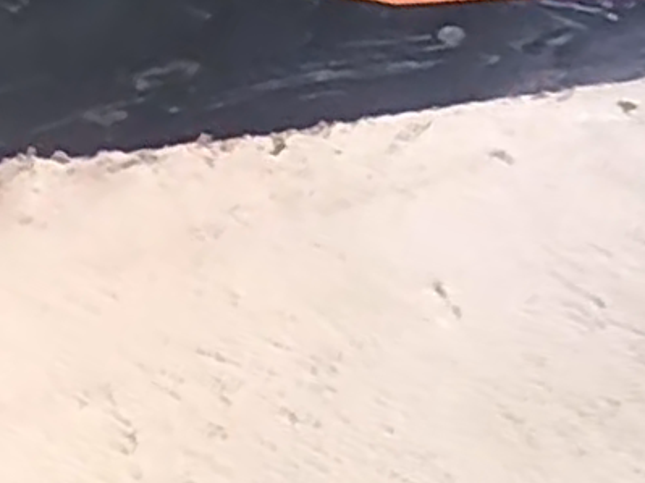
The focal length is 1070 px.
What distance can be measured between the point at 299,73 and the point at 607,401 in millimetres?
151

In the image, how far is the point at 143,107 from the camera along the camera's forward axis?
0.311m

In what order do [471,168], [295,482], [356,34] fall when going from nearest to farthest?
1. [295,482]
2. [471,168]
3. [356,34]

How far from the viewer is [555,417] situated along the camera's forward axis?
0.202 metres

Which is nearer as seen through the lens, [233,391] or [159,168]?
[233,391]

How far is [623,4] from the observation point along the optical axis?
1.095ft

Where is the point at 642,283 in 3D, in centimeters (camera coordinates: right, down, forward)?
(6.5, 0.8, 22.3)

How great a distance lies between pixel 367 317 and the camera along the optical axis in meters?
0.220

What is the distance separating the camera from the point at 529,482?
0.193 meters

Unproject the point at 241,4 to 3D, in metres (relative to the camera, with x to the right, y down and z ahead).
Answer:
(-0.027, -0.078, 0.346)

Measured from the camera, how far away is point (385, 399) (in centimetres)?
20.6

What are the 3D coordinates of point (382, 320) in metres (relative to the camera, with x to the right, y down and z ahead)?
(0.012, 0.016, 0.219)

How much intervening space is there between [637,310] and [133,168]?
4.65 inches

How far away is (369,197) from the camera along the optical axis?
0.246 meters

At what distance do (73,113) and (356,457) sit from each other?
16.1 cm

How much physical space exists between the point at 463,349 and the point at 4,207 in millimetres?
112

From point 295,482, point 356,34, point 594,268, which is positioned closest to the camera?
point 295,482

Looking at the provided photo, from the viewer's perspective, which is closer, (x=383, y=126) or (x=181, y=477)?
(x=181, y=477)

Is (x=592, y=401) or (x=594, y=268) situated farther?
(x=594, y=268)

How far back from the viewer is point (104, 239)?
0.240 m

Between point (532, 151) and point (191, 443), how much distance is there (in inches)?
4.25

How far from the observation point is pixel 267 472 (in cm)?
19.6

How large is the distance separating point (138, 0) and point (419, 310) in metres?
0.179
